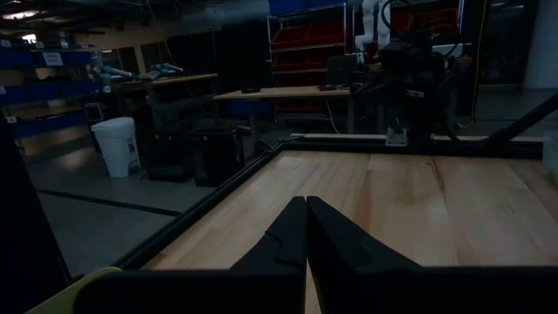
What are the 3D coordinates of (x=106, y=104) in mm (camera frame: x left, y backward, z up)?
(2160, -3474, 687)

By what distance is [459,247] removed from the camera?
0.360m

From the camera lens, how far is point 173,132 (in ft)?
9.339

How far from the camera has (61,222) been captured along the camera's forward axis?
225.9cm

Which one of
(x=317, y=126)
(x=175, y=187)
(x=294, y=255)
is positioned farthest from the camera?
(x=317, y=126)

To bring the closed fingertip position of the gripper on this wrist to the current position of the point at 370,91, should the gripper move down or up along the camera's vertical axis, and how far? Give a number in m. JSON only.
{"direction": "up", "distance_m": 0.146}

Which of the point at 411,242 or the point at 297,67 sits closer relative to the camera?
the point at 411,242

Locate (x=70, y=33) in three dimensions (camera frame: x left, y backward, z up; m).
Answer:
(3.440, -4.557, 2.057)

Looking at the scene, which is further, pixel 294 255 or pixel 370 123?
pixel 370 123

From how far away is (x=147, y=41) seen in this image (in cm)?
500.0

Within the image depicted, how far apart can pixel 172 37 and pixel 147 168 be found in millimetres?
2934

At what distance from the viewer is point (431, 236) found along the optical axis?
15.20 inches

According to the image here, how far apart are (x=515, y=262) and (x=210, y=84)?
4.184 meters

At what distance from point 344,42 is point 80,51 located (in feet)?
11.960

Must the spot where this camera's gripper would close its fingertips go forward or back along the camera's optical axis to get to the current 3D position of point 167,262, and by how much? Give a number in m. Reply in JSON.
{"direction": "forward", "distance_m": 0.271}

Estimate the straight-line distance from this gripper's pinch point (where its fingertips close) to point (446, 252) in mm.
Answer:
329

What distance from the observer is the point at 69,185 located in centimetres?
306.5

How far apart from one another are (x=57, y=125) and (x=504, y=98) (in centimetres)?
671.7

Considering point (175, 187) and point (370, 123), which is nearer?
point (175, 187)

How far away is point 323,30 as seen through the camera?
369.3 centimetres

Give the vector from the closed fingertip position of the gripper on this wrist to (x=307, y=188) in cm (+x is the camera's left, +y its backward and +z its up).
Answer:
(-4.3, -45.7, -3.9)

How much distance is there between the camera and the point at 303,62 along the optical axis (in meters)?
3.849

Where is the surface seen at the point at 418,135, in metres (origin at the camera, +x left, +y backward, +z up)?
(-0.335, -0.682, 0.058)

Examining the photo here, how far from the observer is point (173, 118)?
356.4cm

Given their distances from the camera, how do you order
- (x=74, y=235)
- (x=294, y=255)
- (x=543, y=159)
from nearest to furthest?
(x=294, y=255)
(x=543, y=159)
(x=74, y=235)

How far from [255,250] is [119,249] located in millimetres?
2159

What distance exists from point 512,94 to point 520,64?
511 millimetres
